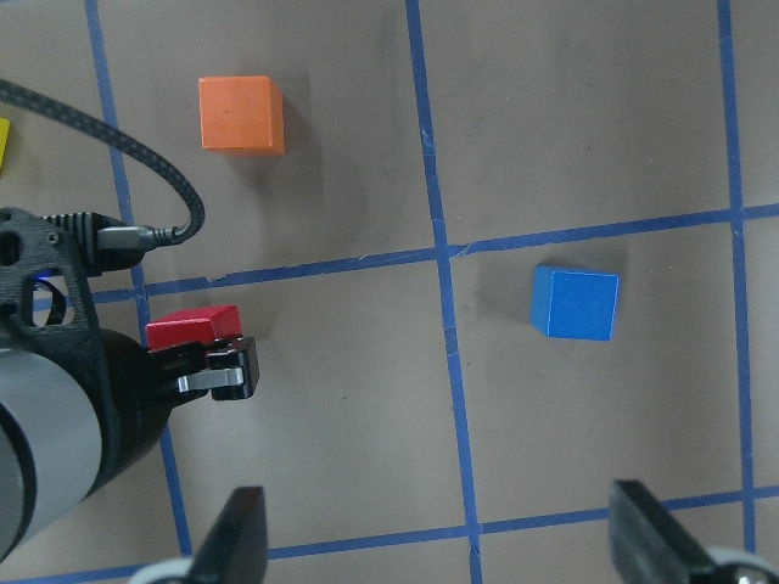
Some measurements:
The blue block at (x=575, y=301) lies roughly 11 inches from the fingertips.
The arm brings its fingertips to the red block at (x=207, y=325) by translating the gripper 5 inches to the left, 0 inches up and 9 inches forward.
The arm's lateral step to align the jaws with the yellow block at (x=4, y=122) is 12 inches to the left.
Along where the gripper points, the separation between its tips and the yellow block at (x=4, y=122) is 11 inches.
